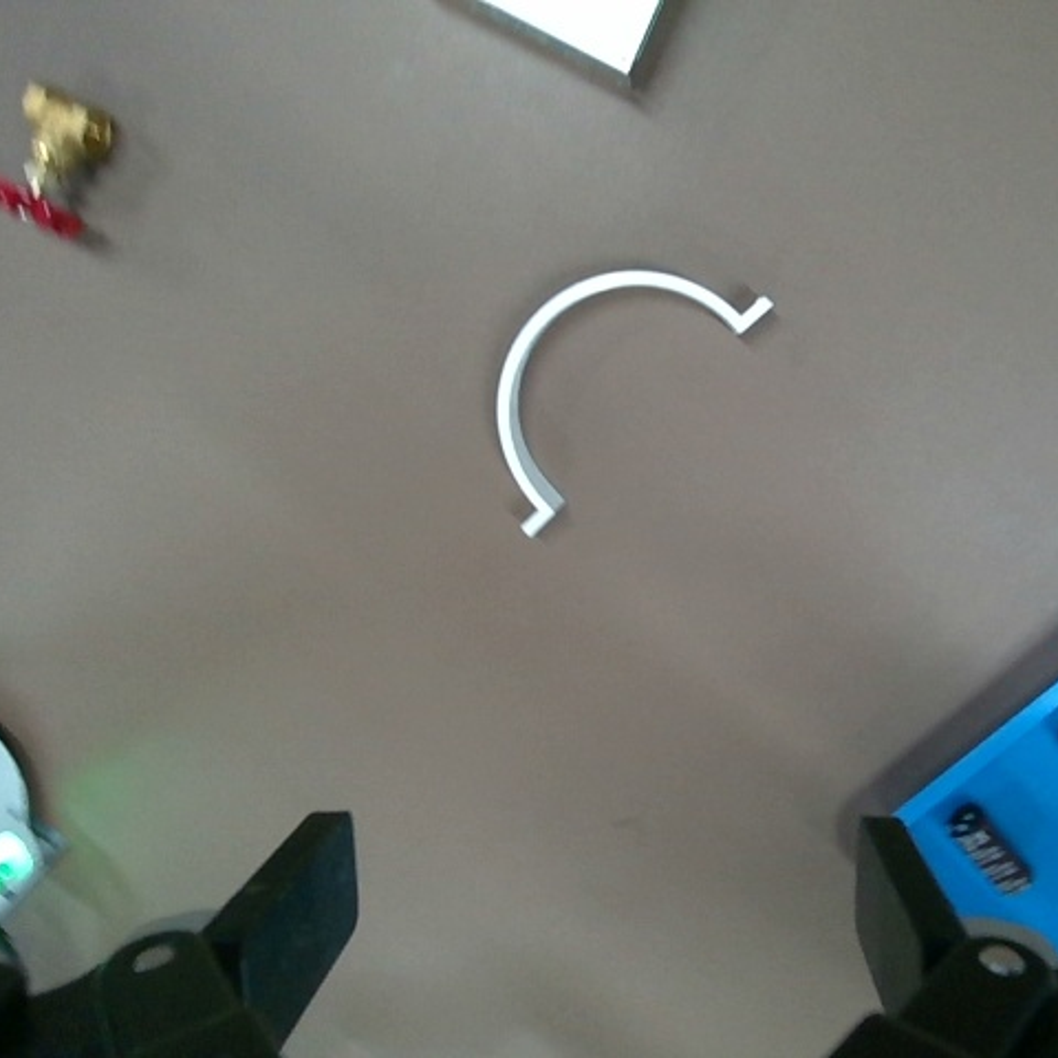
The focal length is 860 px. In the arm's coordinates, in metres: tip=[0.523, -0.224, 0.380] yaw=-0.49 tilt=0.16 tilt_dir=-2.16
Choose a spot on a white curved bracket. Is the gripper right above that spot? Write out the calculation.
White curved bracket: at (543, 494)
Spot straight below the gripper: (652, 487)
Offset right in the picture ≈ -0.066 m
Offset up in the picture ≈ 0.000 m
Picture right, in the arm's axes = (cos(yaw), sin(yaw)) = (cos(-0.49), sin(-0.49)) = (0.882, -0.471)
Picture up, in the arm's axes = (-sin(yaw), cos(yaw)) = (0.471, 0.882)
Move = offset right × picture right + offset up × picture up = -0.066 × (0.882, -0.471) + 0.000 × (0.471, 0.882) = (-0.058, 0.031) m
Goal = tip + move = (0.523, -0.224) + (-0.058, 0.031) = (0.465, -0.193) m
Length of the move = √((-0.058)² + 0.031²) = 0.066 m
Lined up (within 0.02 m)? 0.066 ≥ 0.02, so no
